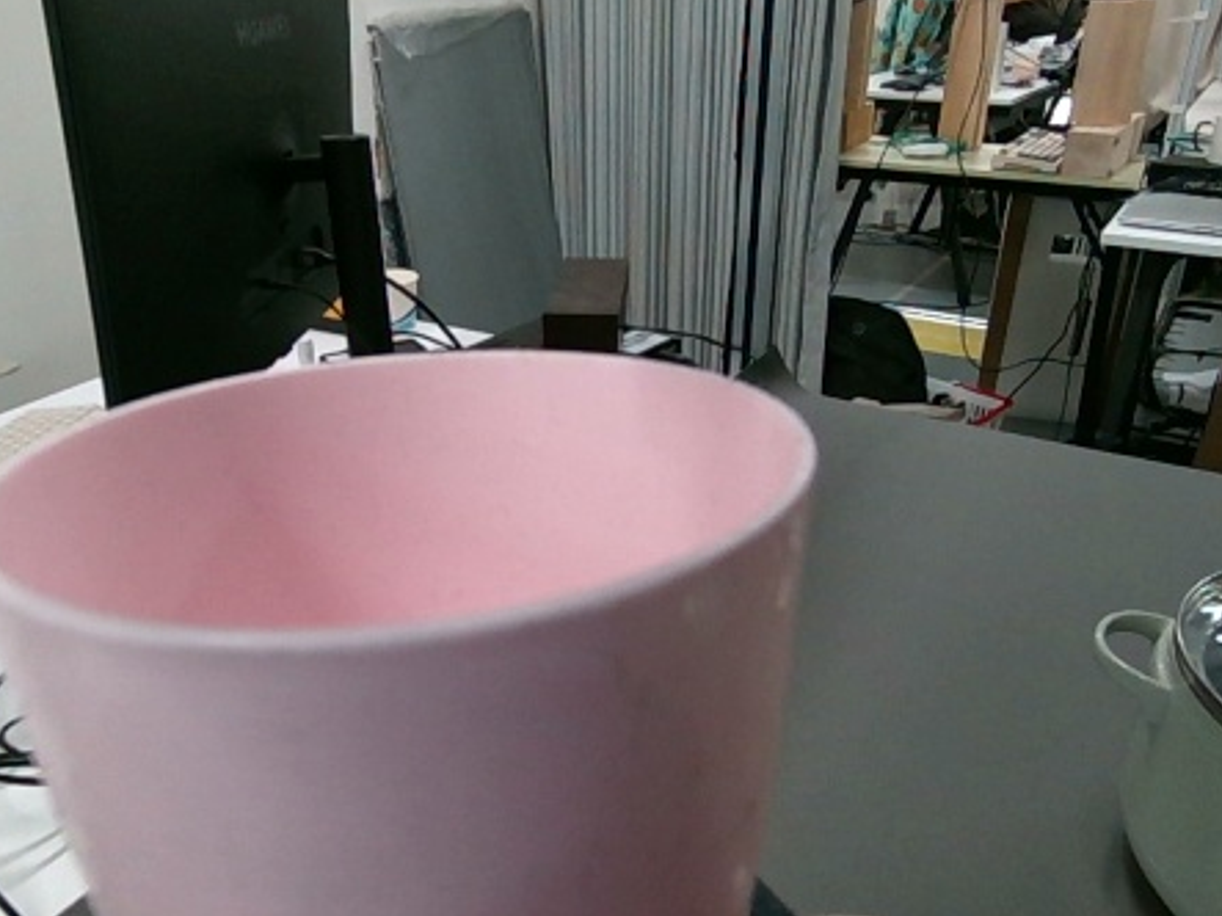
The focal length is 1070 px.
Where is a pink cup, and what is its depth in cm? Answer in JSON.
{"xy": [393, 655], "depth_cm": 6.2}
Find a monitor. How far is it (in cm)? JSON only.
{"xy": [197, 70], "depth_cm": 76.1}
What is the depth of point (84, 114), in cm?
63.6
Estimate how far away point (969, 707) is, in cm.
71.5
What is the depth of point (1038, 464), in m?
1.05
